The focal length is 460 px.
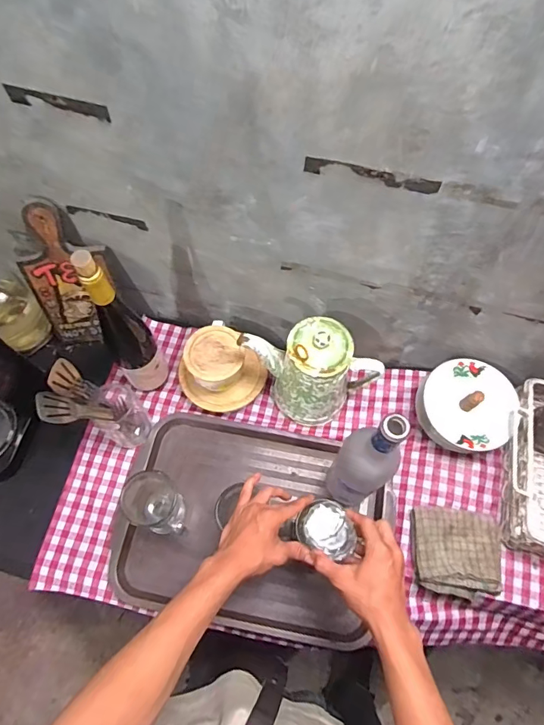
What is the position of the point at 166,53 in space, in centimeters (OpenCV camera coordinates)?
(-9.9, -28.9, 43.0)

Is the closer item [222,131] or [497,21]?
[497,21]

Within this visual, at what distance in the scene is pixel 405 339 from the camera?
77.9 cm

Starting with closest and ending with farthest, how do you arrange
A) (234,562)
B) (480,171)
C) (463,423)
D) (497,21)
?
(497,21)
(480,171)
(234,562)
(463,423)

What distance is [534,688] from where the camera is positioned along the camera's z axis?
125.1cm

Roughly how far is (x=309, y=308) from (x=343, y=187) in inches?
10.77

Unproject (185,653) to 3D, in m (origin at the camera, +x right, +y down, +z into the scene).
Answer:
(-0.086, 0.289, 0.455)

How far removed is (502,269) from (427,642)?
57.2 centimetres

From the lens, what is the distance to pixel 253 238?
0.645 metres

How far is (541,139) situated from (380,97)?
152 mm

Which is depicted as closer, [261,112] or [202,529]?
[261,112]

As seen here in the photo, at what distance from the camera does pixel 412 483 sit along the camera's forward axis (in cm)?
75.7

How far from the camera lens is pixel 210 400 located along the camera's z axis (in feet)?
2.635

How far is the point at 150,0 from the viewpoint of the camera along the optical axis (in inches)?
15.45

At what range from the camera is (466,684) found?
1.265 meters

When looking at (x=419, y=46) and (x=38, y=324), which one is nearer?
(x=419, y=46)

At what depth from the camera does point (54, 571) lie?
0.710 m

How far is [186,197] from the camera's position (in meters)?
0.608

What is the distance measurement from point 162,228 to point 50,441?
1.341 ft

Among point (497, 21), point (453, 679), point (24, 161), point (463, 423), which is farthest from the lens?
point (453, 679)

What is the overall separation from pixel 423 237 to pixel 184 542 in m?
0.571

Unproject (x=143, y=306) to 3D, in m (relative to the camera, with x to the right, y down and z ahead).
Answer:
(-0.245, -0.106, 0.871)

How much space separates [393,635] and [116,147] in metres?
0.632
